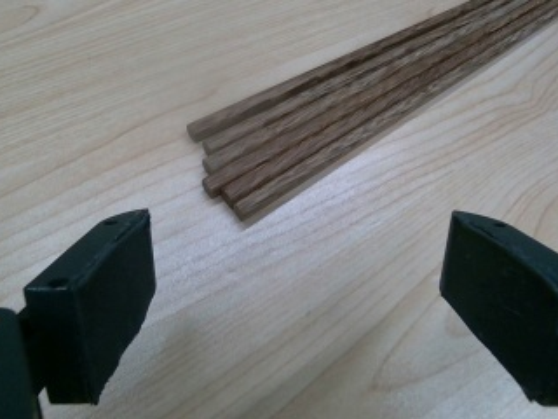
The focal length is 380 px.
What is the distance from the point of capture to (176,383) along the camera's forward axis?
106 mm

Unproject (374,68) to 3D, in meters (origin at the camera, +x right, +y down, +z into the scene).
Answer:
(0.043, -0.064, 0.174)

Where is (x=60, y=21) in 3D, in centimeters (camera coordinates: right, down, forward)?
(-10.7, -9.1, 17.8)

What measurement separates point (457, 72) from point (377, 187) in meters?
0.078

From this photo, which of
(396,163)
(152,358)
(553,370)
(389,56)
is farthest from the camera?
(389,56)

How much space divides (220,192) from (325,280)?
0.158 feet

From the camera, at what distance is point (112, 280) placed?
0.072 m

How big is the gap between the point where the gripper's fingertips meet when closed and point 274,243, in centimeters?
1.9

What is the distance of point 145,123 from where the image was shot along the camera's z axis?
0.152 m

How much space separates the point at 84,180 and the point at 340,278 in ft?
0.323

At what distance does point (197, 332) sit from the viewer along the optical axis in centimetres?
11.4

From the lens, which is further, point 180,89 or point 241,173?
point 180,89

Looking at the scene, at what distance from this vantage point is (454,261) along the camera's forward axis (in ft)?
0.293

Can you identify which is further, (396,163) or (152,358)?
(396,163)

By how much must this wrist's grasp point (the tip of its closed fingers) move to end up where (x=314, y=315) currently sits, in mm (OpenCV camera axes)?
(7, 26, 6)

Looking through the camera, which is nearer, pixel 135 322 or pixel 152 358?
pixel 135 322

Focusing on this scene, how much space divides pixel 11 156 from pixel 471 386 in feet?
0.577

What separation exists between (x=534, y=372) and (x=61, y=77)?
0.188m

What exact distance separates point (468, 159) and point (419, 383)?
0.305ft

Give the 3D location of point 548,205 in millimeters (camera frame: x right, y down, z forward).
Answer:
(105, -2, 152)

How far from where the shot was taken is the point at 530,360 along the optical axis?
70 millimetres

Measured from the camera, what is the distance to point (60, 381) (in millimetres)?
64

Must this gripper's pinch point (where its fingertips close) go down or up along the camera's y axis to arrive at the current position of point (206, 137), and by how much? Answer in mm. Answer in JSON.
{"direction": "up", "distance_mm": 36}

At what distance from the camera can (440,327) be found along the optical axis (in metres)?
0.123

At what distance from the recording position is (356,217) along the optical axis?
0.140m

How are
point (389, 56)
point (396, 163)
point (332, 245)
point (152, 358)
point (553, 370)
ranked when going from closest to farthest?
point (553, 370)
point (152, 358)
point (332, 245)
point (396, 163)
point (389, 56)

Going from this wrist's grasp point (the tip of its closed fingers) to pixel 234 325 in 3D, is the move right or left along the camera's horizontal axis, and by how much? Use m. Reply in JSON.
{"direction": "left", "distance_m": 0.018}
